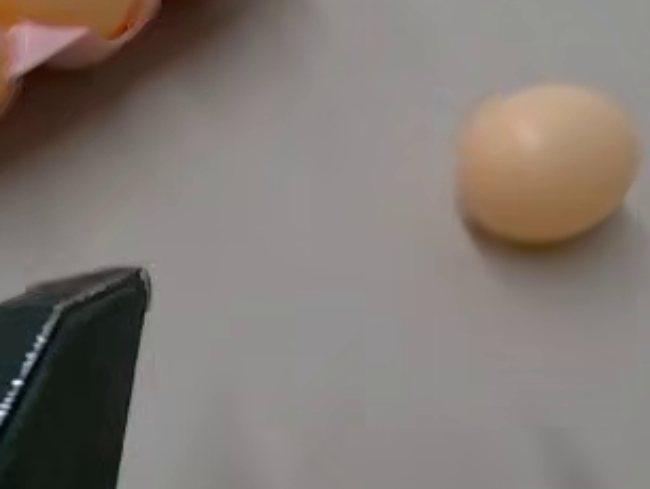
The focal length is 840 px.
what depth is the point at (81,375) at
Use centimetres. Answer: 7.6 cm
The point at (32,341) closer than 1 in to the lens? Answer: No
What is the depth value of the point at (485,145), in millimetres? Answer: 193 mm
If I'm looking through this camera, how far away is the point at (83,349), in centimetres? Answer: 7.7 cm
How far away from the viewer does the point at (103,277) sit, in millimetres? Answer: 96 mm
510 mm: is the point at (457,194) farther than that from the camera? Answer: No
